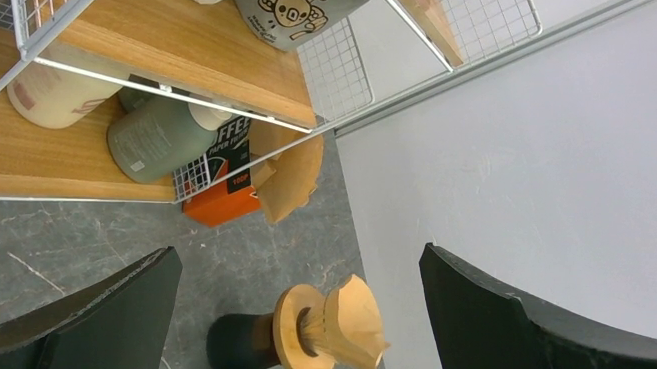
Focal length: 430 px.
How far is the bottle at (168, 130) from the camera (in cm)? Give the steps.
Actual size: about 8.3 cm
Edges: (149, 101), (189, 162)
Apparent size = sqrt((189 - 149)^2 + (162 - 101)^2) = 73 px
Distance = focal length * actual size / apparent size = 430 * 8.3 / 73 = 48.9 cm
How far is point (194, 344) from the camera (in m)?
0.57
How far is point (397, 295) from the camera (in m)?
1.03
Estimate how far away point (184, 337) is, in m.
0.56
